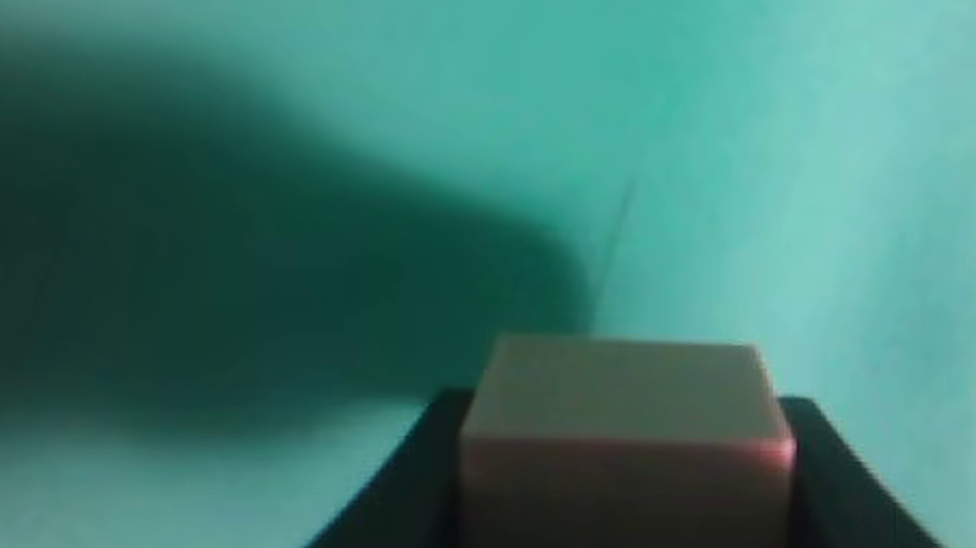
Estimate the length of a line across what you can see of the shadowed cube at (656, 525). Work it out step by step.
True size ≈ 2.9 cm
Opposite edges: (463, 525), (784, 525)
Size in the image = 784 - 463 = 321 px
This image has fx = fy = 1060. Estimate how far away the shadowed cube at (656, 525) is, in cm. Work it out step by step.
Distance = focal length · true size / size in the image = 1060 · 2.9 / 321 = 9.6 cm
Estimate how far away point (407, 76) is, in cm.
14.5
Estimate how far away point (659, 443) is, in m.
0.095
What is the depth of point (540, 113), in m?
0.146
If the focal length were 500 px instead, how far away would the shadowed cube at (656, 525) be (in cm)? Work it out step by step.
Distance = focal length · true size / size in the image = 500 · 2.9 / 321 = 4.5 cm
